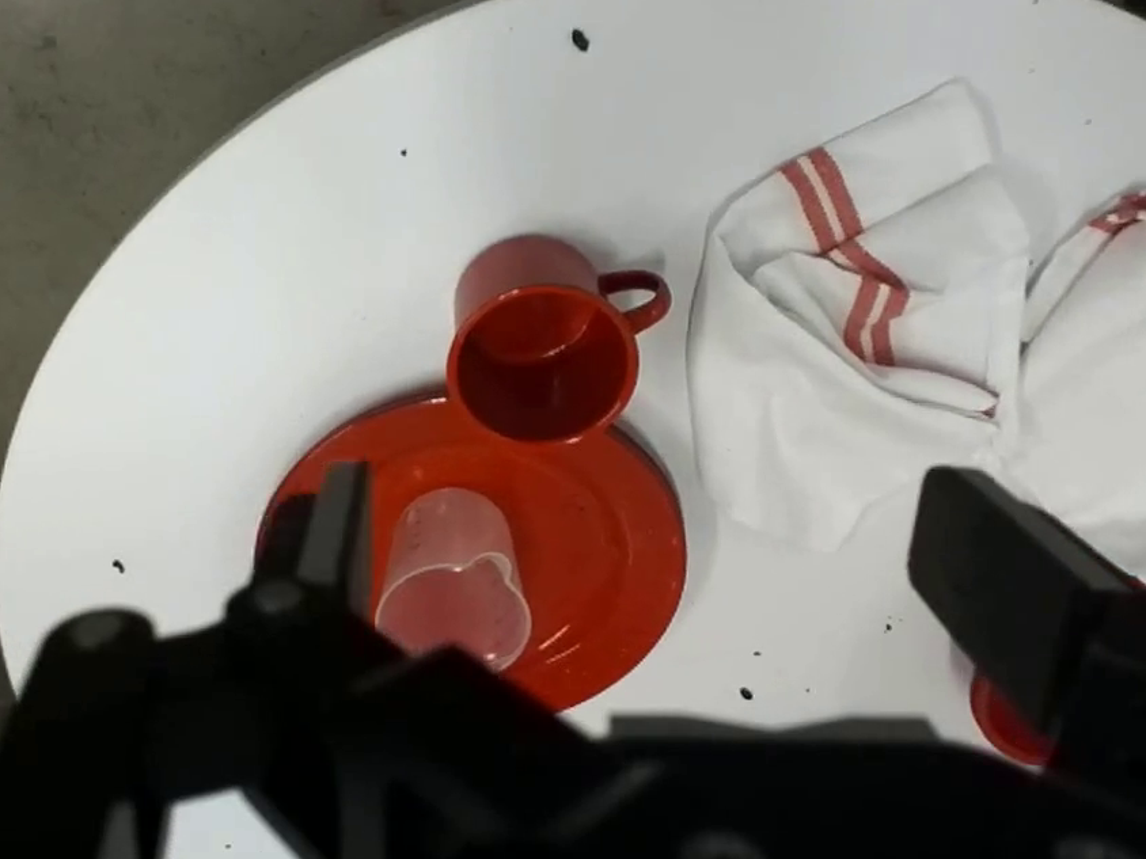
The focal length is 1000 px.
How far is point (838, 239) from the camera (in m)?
0.520
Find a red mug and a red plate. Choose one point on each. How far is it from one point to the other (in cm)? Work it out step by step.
Red mug: at (531, 276), depth ≈ 48.0 cm
Red plate: at (614, 547), depth ≈ 62.0 cm
Offset across the image ≈ 16.6 cm
Depth offset = 62.0 − 48.0 = 14.0 cm
Total distance = √(offset across the image² + depth offset²) = √(16.6² + 14.0²) = 21.7 cm
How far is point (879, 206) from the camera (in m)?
0.511
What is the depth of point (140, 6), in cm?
129.3
